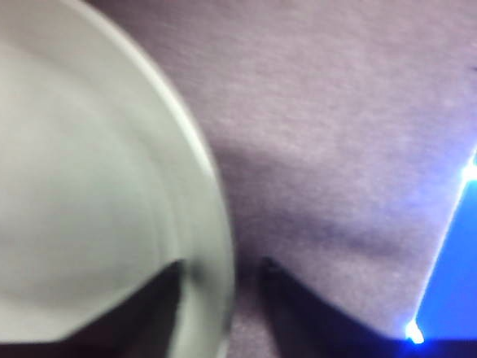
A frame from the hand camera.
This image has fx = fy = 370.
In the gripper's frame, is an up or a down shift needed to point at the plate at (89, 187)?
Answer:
Up.
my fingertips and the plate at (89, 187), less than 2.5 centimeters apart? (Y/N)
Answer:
N.
